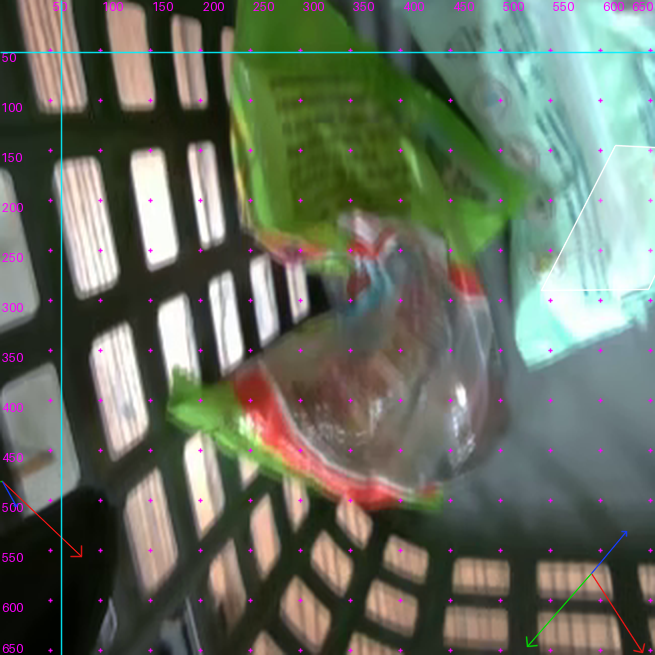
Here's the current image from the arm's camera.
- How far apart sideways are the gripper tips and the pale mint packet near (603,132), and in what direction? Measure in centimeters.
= right by 5.4
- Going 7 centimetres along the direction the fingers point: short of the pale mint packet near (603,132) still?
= Yes.
